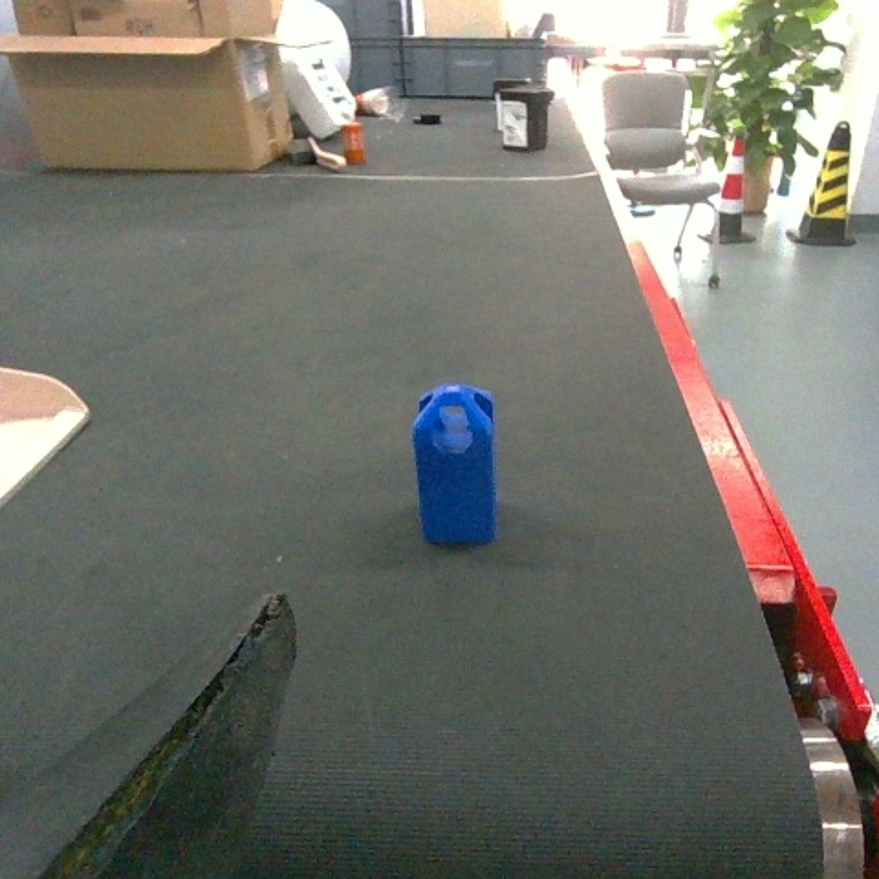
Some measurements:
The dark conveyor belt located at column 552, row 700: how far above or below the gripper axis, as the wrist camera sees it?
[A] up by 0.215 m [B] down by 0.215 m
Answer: [B] down by 0.215 m
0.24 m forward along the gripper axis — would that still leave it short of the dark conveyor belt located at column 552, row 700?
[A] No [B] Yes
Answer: [A] No
